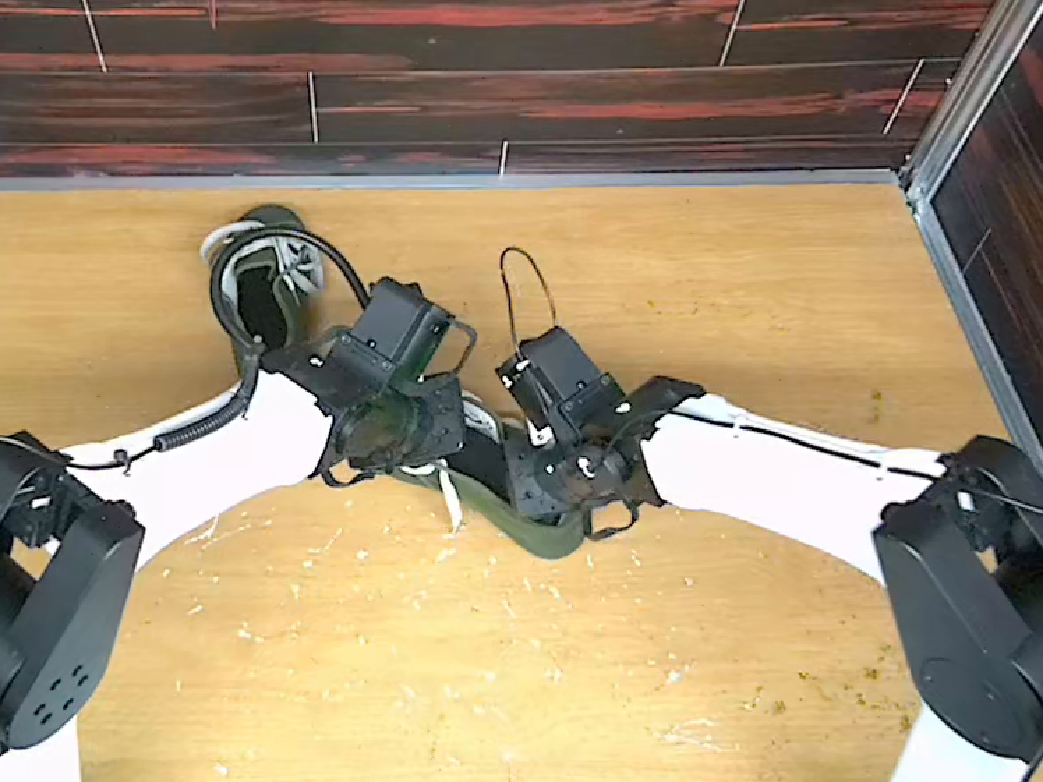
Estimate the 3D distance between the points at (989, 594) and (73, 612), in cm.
42.5
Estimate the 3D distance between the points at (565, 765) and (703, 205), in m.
0.660
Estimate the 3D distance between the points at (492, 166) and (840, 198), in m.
0.412
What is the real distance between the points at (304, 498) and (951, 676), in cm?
59.0
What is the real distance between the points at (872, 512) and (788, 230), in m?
0.728
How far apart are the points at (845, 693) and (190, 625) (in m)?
0.560
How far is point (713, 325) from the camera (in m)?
1.091
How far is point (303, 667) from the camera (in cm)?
87.2
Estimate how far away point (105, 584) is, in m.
0.475
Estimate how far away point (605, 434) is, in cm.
67.2
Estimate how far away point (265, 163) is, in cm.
124.7
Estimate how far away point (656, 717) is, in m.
0.844
